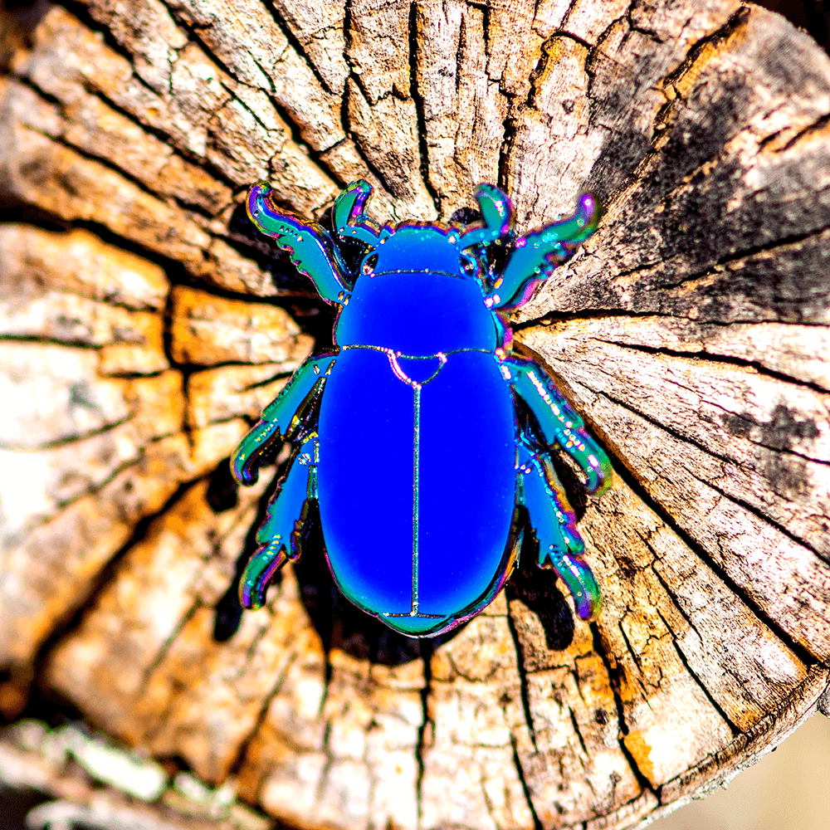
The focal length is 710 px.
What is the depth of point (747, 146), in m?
0.047
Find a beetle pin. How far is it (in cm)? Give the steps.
Pixel: (423, 417)
Edges: (417, 224), (427, 636)
Size in the image = √((427 - 417)² + (636 - 224)²) = 412 px
Real size ≈ 2.9 cm
Depth = focal length × real size / size in the image = 710 × 2.9 / 412 = 5.0 cm
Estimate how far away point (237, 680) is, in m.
0.050
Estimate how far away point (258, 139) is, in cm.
5.2
